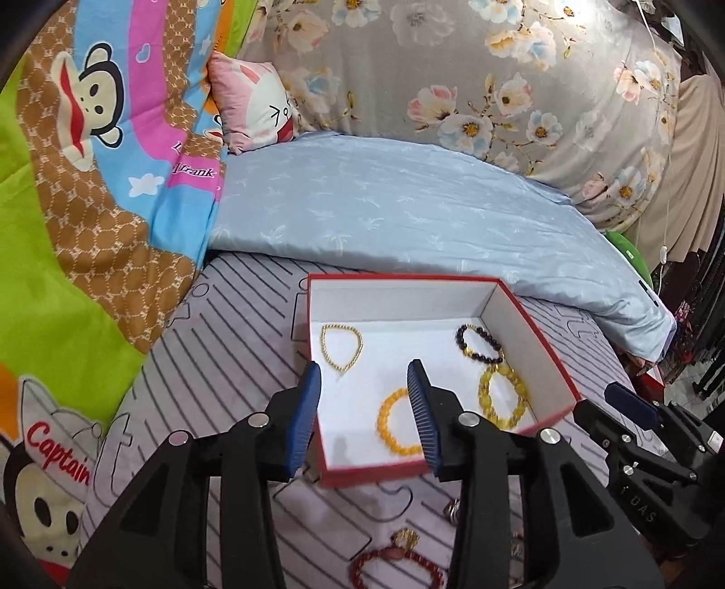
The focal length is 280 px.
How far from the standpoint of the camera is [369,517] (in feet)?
0.519

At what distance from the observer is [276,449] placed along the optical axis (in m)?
0.068

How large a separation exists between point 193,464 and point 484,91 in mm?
1181

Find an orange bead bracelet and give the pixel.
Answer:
[394,426]

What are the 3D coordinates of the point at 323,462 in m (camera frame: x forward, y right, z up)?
(0.135, -0.022, -0.094)

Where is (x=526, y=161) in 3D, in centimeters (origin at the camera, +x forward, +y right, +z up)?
(94.6, 70.0, 56.8)

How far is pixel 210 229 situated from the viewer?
1.161ft

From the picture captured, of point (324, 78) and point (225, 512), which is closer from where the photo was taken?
point (225, 512)

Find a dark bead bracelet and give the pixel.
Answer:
(480,345)

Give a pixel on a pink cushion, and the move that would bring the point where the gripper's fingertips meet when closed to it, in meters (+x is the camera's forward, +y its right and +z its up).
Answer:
(254, 109), offset (0.517, -0.320, 0.583)

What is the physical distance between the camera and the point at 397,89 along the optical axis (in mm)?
816

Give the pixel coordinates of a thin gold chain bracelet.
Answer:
(342, 347)

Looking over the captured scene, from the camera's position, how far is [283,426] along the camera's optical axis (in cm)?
7.6

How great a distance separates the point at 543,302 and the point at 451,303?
21.5cm

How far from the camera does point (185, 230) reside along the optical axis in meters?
0.329

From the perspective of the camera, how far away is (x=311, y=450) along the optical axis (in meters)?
0.195

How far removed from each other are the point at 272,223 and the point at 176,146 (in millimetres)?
270

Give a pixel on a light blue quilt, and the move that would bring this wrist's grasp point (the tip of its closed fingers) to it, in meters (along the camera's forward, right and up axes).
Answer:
(408,213), offset (0.357, 0.083, 0.182)

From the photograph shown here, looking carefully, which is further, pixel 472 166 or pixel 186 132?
pixel 472 166

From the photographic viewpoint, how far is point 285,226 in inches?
15.13

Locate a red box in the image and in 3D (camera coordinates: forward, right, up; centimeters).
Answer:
[539,335], at (24.7, 18.5, -4.3)

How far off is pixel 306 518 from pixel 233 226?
1.213 feet

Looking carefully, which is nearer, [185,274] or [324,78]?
[185,274]
